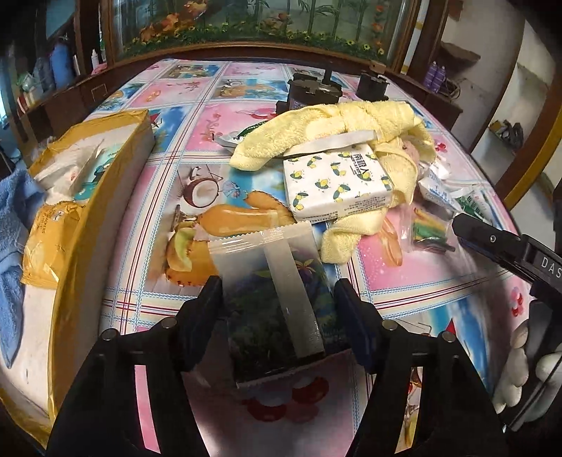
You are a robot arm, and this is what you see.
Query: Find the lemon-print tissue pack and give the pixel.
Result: (337,183)
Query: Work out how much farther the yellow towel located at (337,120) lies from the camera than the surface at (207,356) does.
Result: Approx. 92 millimetres
